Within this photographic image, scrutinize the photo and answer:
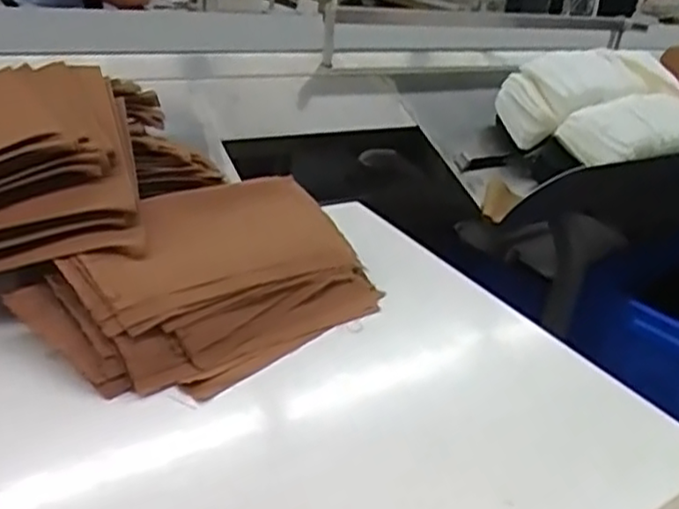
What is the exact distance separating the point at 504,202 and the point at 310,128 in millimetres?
308

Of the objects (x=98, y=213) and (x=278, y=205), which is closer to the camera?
(x=98, y=213)

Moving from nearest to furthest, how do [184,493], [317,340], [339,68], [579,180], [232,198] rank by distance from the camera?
1. [184,493]
2. [317,340]
3. [232,198]
4. [579,180]
5. [339,68]

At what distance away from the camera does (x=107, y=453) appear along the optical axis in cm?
44.6

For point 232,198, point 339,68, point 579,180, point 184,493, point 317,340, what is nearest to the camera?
point 184,493

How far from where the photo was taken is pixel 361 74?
115.0 cm

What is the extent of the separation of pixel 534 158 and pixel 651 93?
22.4cm

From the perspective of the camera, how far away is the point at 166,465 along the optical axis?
456 millimetres

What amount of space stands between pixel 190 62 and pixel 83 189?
22.32 inches

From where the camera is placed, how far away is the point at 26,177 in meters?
0.494

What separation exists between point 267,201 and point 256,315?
119 millimetres

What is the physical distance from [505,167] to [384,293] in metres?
0.592

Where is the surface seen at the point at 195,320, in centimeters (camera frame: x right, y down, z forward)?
(-9.8, 4.5, 47.8)

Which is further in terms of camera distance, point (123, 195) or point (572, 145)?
point (572, 145)

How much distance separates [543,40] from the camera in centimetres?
135.2

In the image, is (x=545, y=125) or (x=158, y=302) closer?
(x=158, y=302)

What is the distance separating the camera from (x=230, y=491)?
0.472m

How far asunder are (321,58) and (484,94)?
0.940ft

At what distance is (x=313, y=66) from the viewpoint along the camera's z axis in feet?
3.615

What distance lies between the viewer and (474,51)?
4.216 ft

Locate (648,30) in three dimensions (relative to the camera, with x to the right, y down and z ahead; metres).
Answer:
(0.659, -0.478, 1.480)

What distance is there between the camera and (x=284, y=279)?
53.1 centimetres

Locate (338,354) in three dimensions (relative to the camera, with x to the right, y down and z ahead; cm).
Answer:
(-0.1, 7.4, 51.5)
